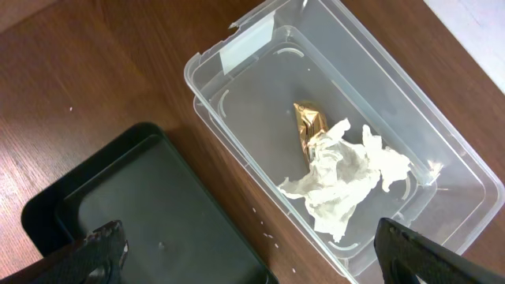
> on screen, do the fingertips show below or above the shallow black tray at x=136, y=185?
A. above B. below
B
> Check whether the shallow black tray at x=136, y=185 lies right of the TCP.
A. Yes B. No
B
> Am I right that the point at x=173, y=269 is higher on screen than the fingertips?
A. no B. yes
A
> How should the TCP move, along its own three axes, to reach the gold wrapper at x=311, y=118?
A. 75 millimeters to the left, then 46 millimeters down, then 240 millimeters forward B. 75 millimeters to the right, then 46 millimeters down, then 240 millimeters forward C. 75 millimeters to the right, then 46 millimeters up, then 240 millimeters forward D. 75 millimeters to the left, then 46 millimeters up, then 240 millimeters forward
B
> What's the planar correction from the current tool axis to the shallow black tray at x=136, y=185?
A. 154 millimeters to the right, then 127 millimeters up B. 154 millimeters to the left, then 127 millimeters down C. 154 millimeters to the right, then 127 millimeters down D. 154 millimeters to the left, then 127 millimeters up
B
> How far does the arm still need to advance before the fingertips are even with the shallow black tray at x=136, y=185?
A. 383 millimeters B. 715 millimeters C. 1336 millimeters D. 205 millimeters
D
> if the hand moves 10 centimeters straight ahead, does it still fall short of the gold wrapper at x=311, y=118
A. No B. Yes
B
